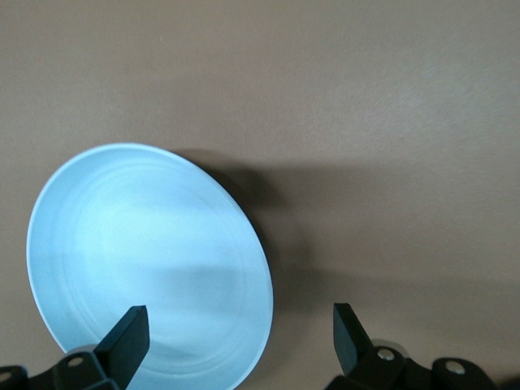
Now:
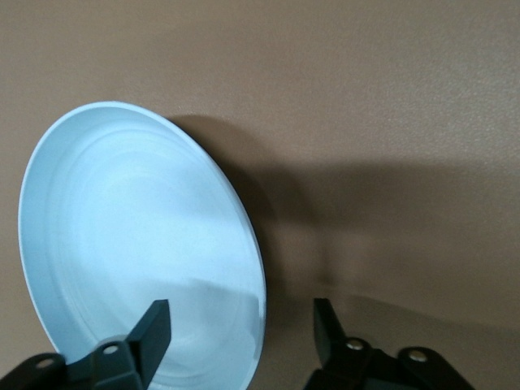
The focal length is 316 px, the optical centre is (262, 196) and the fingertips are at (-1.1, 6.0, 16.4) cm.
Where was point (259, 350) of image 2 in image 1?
[267, 322]
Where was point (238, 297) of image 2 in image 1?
[241, 275]
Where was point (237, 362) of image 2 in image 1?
[249, 338]
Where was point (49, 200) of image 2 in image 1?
[57, 219]
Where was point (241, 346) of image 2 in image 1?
[252, 322]
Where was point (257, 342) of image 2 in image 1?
[266, 315]
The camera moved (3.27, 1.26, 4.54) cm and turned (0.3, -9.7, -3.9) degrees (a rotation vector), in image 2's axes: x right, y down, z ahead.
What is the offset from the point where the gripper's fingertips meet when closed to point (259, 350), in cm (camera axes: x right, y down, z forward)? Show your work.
Match in image 1: (267, 322)
Lens distortion: small
With the camera's turn undone = (267, 322) rotated by (-0.3, 9.7, 3.9) degrees = (312, 328)
Shift in x = 312 − 259 = 53 px
Pixels from centre = 312 − 262 = 50 px
Depth = (focal length × move right − pixels from centre × move ahead) ÷ shift = (316 × 3.27 − 50 × 4.54) ÷ 53 = (1033.32 − 227) ÷ 53 = 806.32 ÷ 53 = 15.2 cm
Right of the camera = (x − centre x) × depth ÷ focal length = (259 − 262) × 15.2 ÷ 316 = -0.1 cm
Down from the camera = (y − centre y) × depth ÷ focal length = (350 − 196) × 15.2 ÷ 316 = 7.4 cm
From the fingertips = (right, down, depth) − fingertips = (-0.1, 7.4, 15.2) − (-1.1, 6.0, 16.4) = (1.0, 1.4, -1.2) cm
If I closed now, would that point be between the fingertips? maybe
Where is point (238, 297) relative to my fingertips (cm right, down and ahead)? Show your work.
Match in image 1: (241, 275)
Lens distortion: small
With the camera's turn undone = (241, 275) rotated by (-0.3, 9.7, 3.9) degrees = (289, 277)
Shift in x = 289 − 238 = 51 px
Pixels from centre = 289 − 262 = 27 px
Depth = (focal length × move right − pixels from centre × move ahead) ÷ shift = (316 × 3.27 − 27 × 4.54) ÷ 51 = (1033.32 − 122.58) ÷ 51 = 910.74 ÷ 51 = 17.9 cm
Right of the camera = (x − centre x) × depth ÷ focal length = (238 − 262) × 17.9 ÷ 316 = -1.4 cm
Down from the camera = (y − centre y) × depth ÷ focal length = (297 − 196) × 17.9 ÷ 316 = 5.7 cm
From the fingertips = (right, down, depth) − fingertips = (-1.4, 5.7, 17.9) − (-1.1, 6.0, 16.4) = (-0.3, -0.3, 1.5) cm
If I closed now, would that point be between the fingertips? maybe
